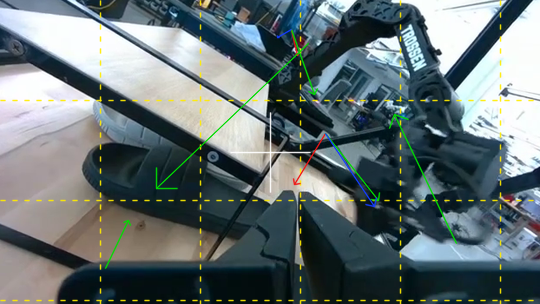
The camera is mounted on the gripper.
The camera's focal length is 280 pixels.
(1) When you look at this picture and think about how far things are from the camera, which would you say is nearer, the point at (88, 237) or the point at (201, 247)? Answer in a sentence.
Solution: The point at (88, 237) is closer.
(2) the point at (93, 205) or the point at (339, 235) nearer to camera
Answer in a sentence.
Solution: The point at (339, 235) is nearer.
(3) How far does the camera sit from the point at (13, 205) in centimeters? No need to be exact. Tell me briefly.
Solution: 20 cm from the camera.
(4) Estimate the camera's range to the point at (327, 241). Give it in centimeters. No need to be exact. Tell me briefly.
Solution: About 7 cm.
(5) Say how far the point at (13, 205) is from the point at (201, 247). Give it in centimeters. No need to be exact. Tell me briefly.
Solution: Best guess: 15 cm.
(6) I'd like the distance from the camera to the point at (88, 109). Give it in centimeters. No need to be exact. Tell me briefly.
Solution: Maybe 33 cm.
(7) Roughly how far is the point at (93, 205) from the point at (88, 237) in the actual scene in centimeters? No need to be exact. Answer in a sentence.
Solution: The distance is about 3 cm.
